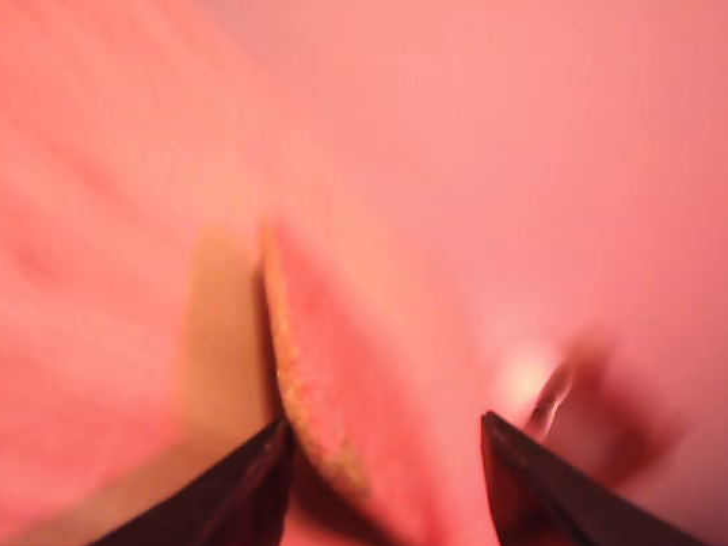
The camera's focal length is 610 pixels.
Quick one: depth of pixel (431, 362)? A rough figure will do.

31 cm.

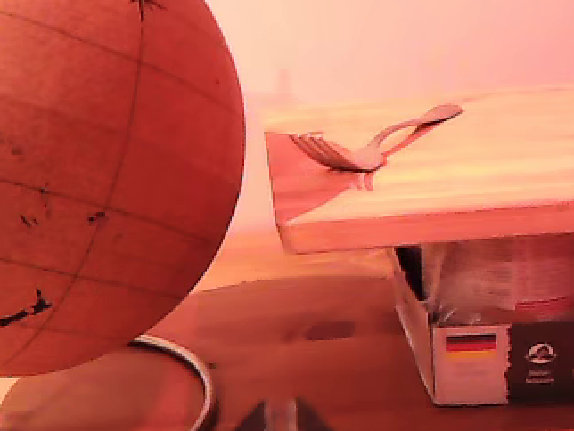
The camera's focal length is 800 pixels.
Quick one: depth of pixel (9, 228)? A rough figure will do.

34 cm.

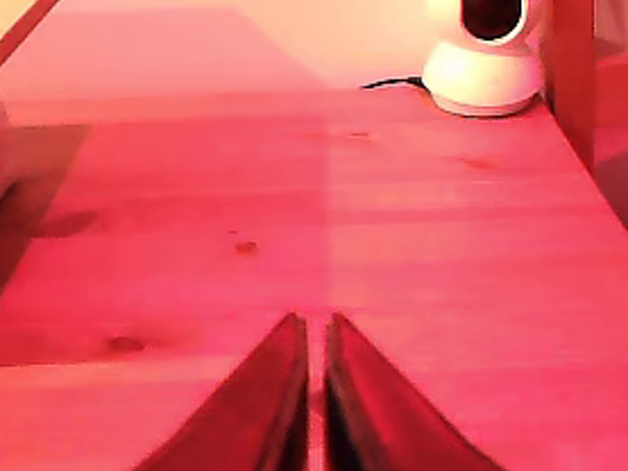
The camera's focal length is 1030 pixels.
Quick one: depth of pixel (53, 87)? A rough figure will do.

76 cm.

